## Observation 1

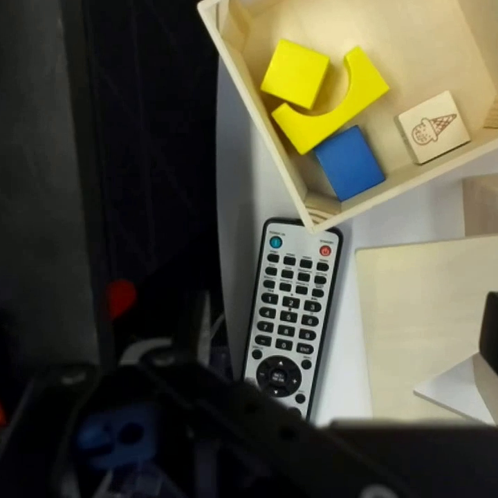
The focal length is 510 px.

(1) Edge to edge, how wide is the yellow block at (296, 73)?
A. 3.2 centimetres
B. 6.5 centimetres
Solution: A. 3.2 centimetres
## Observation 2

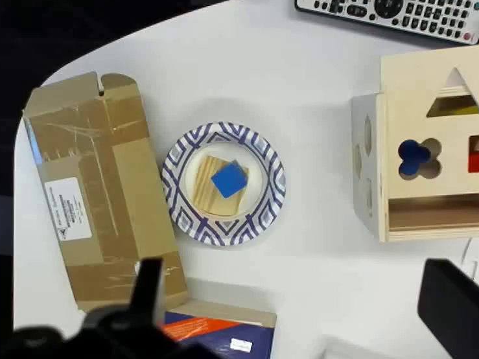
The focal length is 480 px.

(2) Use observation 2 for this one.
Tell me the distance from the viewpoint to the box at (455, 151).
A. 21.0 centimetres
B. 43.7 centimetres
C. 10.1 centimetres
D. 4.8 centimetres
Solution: B. 43.7 centimetres
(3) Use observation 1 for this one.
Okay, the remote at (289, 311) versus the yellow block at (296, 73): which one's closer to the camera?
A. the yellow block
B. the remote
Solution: A. the yellow block
